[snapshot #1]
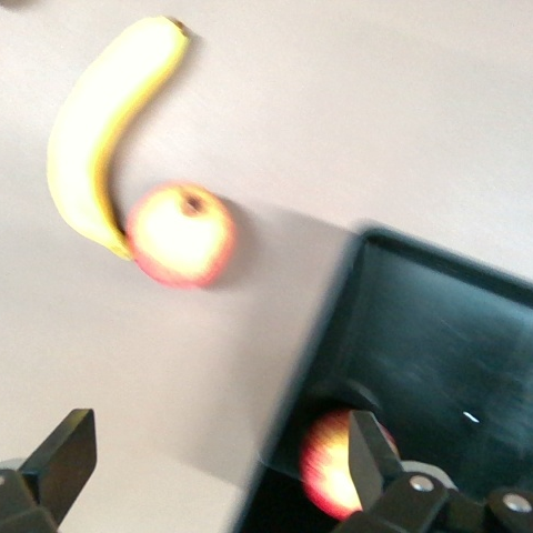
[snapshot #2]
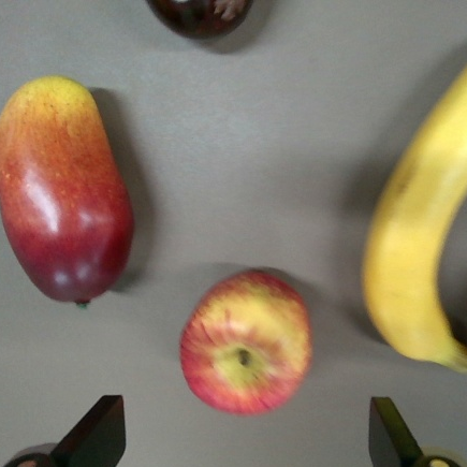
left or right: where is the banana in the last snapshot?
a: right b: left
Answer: a: right
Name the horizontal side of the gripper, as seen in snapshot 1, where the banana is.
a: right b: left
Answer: b: left
